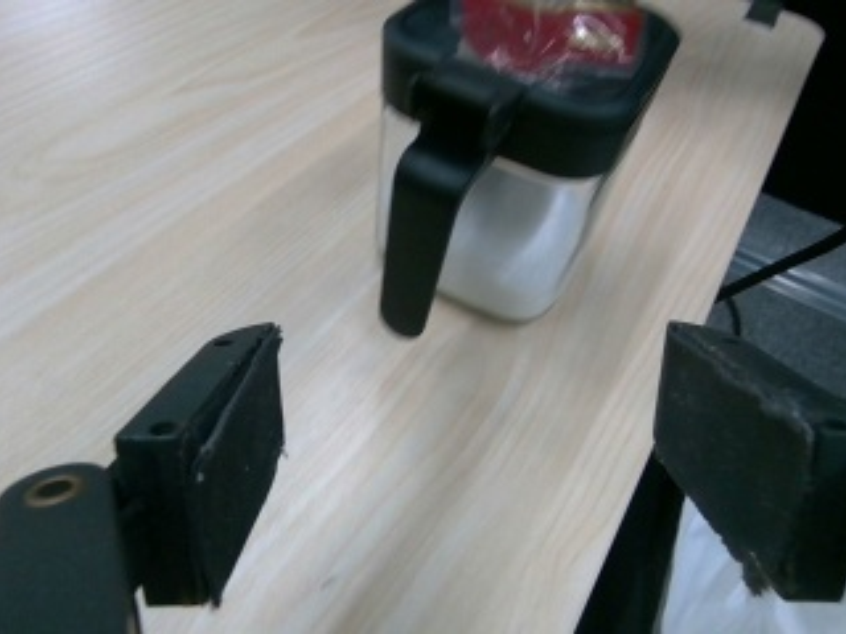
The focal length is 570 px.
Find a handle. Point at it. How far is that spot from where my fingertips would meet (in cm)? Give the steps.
Where the fingertips would meet: pixel (477, 349), depth: about 11.2 cm
Handle: pixel (461, 99), depth: about 13.6 cm
Ahead = object depth - fingertip depth = 13.6 - 11.2 = 2.4 cm
Right of the fingertips: about -0.2 cm
Down from the fingertips: about -5.8 cm
Straight-line distance = sqrt(ahead^2 + right^2 + down^2) = sqrt(2.4^2 + (-0.2)^2 + (-5.8)^2) = 6.3 cm
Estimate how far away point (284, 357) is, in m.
0.193
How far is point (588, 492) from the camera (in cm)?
17.2
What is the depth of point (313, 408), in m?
0.182
